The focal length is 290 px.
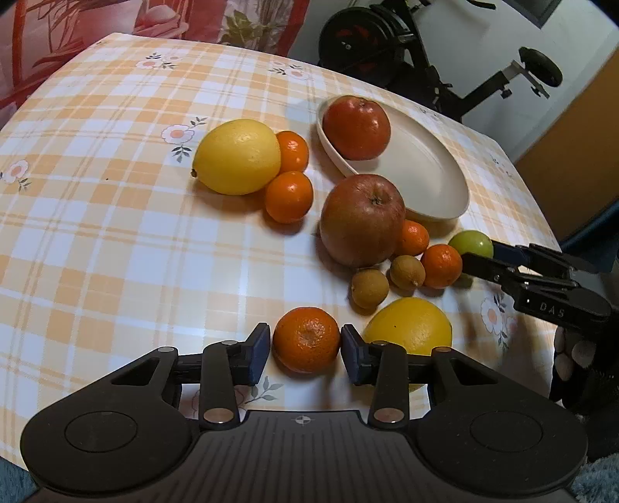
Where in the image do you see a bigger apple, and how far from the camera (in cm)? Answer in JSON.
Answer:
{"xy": [361, 220], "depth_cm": 17.6}

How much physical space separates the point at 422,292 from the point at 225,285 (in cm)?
16.0

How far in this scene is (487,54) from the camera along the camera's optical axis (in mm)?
900

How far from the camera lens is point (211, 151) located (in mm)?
175

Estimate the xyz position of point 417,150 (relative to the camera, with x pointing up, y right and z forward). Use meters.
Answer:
(0.147, 0.151, 0.341)

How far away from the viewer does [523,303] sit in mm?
164

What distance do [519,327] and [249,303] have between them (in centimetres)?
29.6

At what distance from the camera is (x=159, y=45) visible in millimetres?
313

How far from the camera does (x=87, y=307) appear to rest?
0.141 m

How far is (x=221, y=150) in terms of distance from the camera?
17.5cm

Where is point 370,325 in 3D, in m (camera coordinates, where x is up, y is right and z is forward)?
(-0.038, 0.040, 0.165)

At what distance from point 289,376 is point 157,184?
16.9 cm

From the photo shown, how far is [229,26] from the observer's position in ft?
1.899

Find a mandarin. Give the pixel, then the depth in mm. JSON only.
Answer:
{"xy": [305, 338], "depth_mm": 140}

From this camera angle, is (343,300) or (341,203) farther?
(343,300)

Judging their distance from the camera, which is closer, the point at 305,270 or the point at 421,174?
the point at 305,270

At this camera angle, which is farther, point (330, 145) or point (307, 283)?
point (330, 145)

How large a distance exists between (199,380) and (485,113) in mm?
1597

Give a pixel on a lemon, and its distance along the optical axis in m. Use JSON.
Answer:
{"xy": [237, 157], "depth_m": 0.178}

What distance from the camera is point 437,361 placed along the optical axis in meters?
0.086

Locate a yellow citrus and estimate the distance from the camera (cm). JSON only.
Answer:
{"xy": [410, 325], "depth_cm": 15.0}
